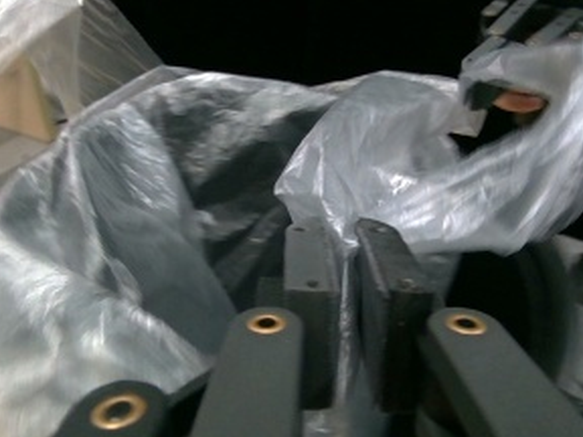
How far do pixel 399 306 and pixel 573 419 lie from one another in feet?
0.102

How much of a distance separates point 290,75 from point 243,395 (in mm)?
1386

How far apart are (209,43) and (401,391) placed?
151.5cm

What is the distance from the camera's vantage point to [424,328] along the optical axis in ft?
0.248

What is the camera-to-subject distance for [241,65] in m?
1.438

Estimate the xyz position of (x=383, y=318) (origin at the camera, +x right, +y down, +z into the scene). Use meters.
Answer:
(0.017, 0.018, 0.079)

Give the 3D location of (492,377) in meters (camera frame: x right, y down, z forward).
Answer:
(0.028, 0.022, 0.060)

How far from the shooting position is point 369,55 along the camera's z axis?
1191 millimetres

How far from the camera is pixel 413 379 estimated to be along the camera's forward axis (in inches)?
3.09

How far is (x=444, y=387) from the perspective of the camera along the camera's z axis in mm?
64

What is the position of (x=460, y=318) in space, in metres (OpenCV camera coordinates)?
(0.029, 0.017, 0.074)

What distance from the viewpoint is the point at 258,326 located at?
7.4 centimetres

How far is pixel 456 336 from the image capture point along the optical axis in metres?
0.069

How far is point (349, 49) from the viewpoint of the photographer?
121.1 cm

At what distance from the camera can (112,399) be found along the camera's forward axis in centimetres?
5.8
